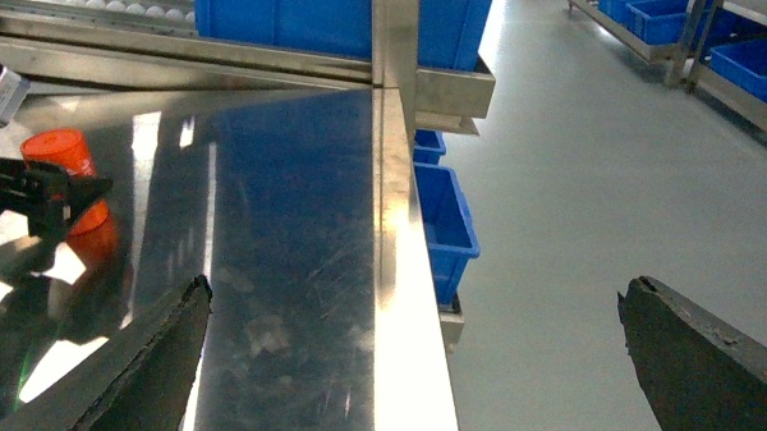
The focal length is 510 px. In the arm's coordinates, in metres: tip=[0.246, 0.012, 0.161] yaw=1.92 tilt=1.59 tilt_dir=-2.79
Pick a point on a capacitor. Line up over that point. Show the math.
Capacitor: at (56, 151)
Going straight down, the gripper lands: below the image
Error right in the image ≈ -0.266 m
Error up in the image ≈ 0.292 m
Image right, in the arm's axes = (cos(yaw), sin(yaw)) = (cos(1.92), sin(1.92)) = (-0.342, 0.940)
Image up, in the arm's axes = (-sin(yaw), cos(yaw)) = (-0.940, -0.342)
Move = error right * image right + error up * image up = -0.266 * (-0.342, 0.940) + 0.292 * (-0.940, -0.342) = (-0.184, -0.350) m
Goal = tip + move = (0.246, 0.012) + (-0.184, -0.350) = (0.062, -0.338) m
Distance to move = sqrt((-0.184)^2 + (-0.350)^2) = 0.395 m
Lined up before moving (within 0.02 m)? 0.395 >= 0.02, so no
